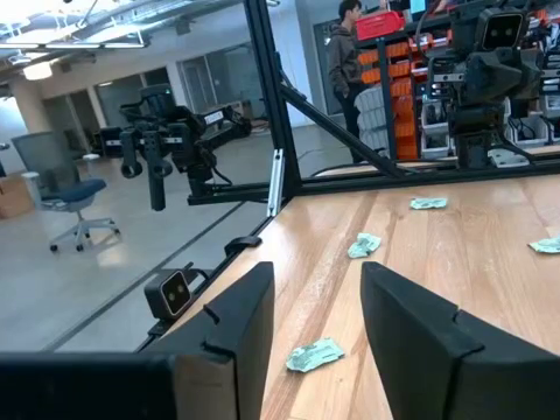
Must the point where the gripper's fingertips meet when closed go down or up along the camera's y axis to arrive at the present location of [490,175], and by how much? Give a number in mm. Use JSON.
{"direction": "up", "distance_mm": 80}

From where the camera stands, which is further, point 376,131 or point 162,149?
point 376,131

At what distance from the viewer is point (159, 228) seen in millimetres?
3573

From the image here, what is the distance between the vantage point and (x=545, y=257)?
1.357 ft

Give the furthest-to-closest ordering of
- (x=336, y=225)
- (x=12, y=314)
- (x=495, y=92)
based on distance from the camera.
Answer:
1. (x=12, y=314)
2. (x=336, y=225)
3. (x=495, y=92)

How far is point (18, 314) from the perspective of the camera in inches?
98.59

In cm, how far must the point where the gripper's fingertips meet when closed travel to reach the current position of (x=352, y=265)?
39.6

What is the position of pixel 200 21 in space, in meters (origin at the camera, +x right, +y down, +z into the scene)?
(-1.027, -2.429, 4.858)

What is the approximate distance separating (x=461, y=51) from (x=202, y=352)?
0.616m

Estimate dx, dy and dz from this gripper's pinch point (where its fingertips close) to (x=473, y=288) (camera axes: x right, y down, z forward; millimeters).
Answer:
(190, 63, 280)

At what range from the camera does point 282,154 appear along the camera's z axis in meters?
0.790

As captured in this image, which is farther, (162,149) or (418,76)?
(418,76)

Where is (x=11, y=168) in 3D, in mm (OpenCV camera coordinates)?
(-3505, -540, 4880)

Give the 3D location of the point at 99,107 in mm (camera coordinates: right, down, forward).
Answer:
(-2395, -1358, 5003)

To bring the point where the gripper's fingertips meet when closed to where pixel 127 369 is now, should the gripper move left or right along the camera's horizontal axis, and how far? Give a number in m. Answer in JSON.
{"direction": "left", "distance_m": 0.024}

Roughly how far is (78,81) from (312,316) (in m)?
5.518

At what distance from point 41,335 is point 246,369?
265.7cm

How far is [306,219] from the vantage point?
2.226 ft

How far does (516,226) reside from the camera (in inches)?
19.38

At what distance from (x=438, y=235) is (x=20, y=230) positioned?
527.7cm

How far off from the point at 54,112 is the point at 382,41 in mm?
4383

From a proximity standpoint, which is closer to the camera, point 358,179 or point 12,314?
point 358,179

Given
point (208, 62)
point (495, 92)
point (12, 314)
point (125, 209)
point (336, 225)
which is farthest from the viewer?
point (208, 62)

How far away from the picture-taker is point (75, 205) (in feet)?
11.185

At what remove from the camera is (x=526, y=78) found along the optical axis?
0.483 metres

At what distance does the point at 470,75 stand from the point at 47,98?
5609mm

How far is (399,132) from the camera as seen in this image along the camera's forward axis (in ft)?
9.015
